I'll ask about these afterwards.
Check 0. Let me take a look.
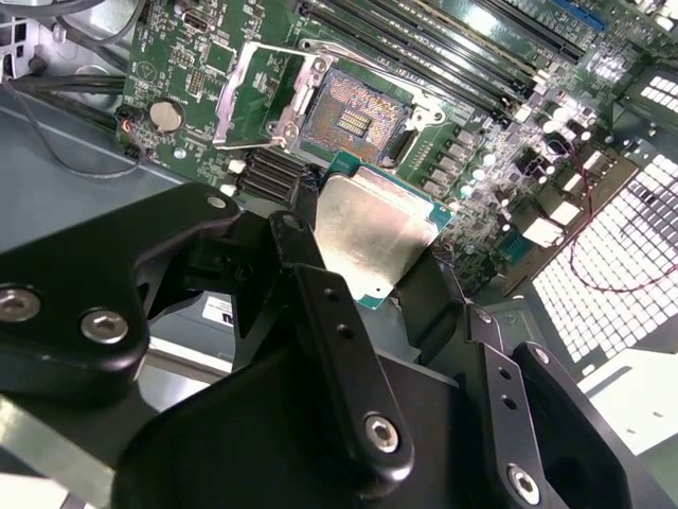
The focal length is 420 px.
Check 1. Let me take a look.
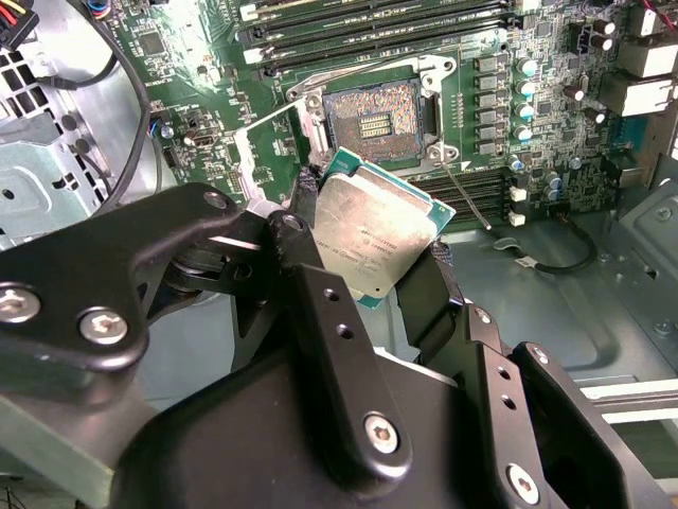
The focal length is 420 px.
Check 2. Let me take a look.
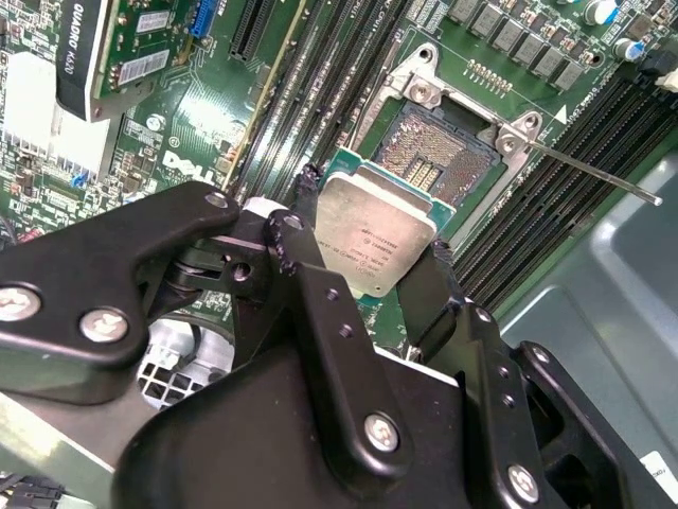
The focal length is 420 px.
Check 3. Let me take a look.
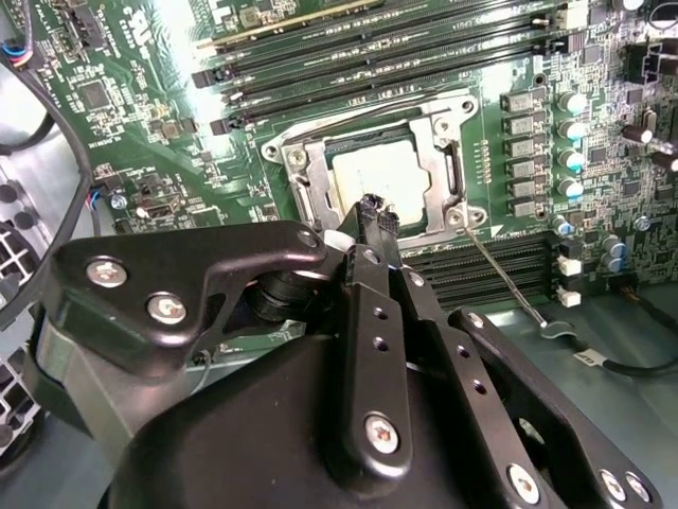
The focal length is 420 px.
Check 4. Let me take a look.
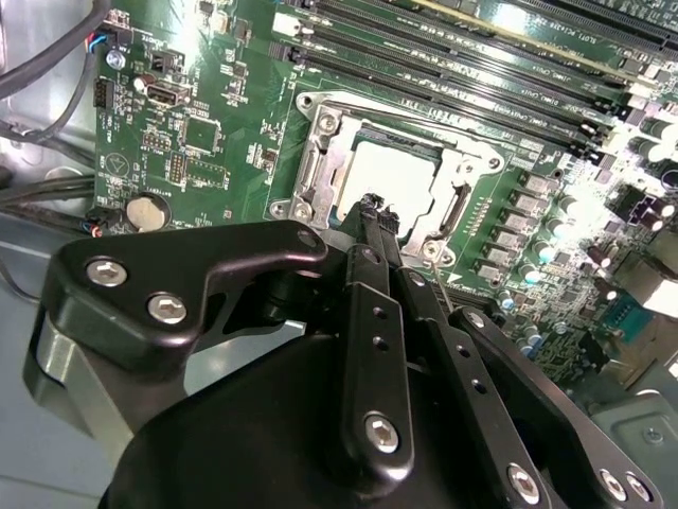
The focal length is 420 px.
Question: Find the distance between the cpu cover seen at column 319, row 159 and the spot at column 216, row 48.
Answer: 2.6 inches.

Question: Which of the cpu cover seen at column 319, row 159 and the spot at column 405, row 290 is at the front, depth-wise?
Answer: The spot at column 405, row 290.

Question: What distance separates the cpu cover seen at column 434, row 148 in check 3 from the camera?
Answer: 7.6 inches.

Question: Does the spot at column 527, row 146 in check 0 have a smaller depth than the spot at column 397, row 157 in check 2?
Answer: No.

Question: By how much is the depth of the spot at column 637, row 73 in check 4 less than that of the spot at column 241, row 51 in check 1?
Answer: 2.7 inches.

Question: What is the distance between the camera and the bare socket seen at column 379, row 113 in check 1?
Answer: 10.3 inches.

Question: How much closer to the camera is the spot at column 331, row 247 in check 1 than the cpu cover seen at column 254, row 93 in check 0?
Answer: 4.8 inches.

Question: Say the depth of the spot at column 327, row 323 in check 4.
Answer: 4.0 inches.

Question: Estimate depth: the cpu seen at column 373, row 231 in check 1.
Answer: 5.7 inches.

